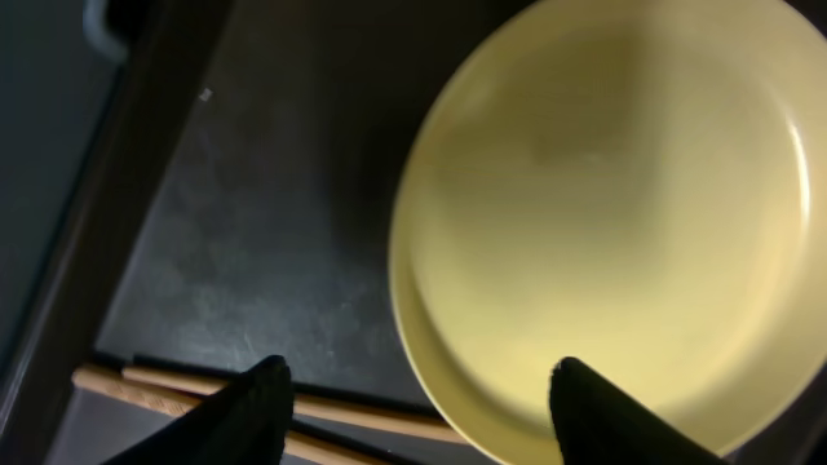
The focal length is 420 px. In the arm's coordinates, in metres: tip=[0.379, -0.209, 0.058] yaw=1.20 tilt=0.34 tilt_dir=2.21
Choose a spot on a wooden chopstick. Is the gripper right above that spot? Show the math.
Wooden chopstick: at (319, 407)
Going straight down, the gripper lands at: (388, 313)
Gap right in the image ≈ -0.024 m
Gap up in the image ≈ -0.044 m
Image right, in the arm's axes = (cos(yaw), sin(yaw)) = (cos(1.20), sin(1.20)) = (0.362, 0.932)
Image up, in the arm's axes = (-sin(yaw), cos(yaw)) = (-0.932, 0.362)
Move = gap right · image right + gap up · image up = -0.024 · (0.362, 0.932) + (-0.044) · (-0.932, 0.362) = (0.032, -0.038) m
New position = tip + move = (0.379, -0.209) + (0.032, -0.038) = (0.411, -0.247) m
Distance to move = √(0.032² + (-0.038)²) = 0.050 m
Lined up (within 0.02 m)? 0.050 ≥ 0.02, so no
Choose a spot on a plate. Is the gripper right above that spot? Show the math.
Plate: at (610, 234)
Going straight down, the gripper lands at: (388, 313)
Gap right in the image ≈ 0.089 m
Gap up in the image ≈ 0.022 m
Image right, in the arm's axes = (cos(yaw), sin(yaw)) = (cos(1.20), sin(1.20)) = (0.362, 0.932)
Image up, in the arm's axes = (-sin(yaw), cos(yaw)) = (-0.932, 0.362)
Move = gap right · image right + gap up · image up = 0.089 · (0.362, 0.932) + 0.022 · (-0.932, 0.362) = (0.012, 0.091) m
New position = tip + move = (0.379, -0.209) + (0.012, 0.091) = (0.391, -0.118) m
Distance to move = √(0.012² + 0.091²) = 0.092 m
Lined up (within 0.02 m)? 0.092 ≥ 0.02, so no
